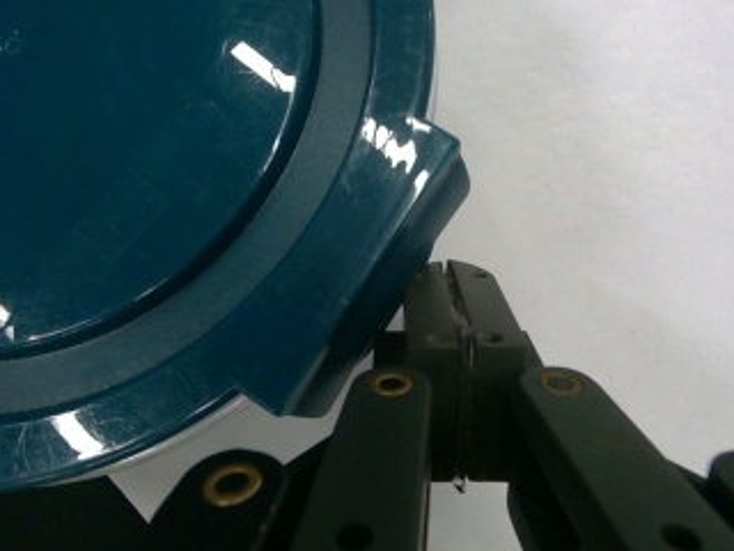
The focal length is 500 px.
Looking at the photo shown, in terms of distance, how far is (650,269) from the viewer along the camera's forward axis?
0.444ft

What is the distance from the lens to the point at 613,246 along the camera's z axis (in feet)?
0.453

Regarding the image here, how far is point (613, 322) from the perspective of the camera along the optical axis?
0.440ft

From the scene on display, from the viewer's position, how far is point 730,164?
137 millimetres

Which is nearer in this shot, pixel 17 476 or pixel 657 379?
pixel 17 476

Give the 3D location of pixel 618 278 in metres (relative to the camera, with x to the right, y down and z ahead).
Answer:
(0.071, 0.001, 0.136)

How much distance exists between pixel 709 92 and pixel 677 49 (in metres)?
0.017

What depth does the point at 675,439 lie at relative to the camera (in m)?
0.126

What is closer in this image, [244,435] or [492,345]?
[492,345]

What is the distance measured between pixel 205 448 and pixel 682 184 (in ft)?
0.498

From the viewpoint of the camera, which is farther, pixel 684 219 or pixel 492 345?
pixel 684 219

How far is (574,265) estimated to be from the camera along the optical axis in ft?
0.455

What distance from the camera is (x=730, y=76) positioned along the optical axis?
142mm

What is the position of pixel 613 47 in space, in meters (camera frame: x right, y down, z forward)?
(0.077, -0.071, 0.149)

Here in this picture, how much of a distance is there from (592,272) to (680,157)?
0.044 m

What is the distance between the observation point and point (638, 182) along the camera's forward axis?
5.53 inches

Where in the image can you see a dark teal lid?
(122, 171)
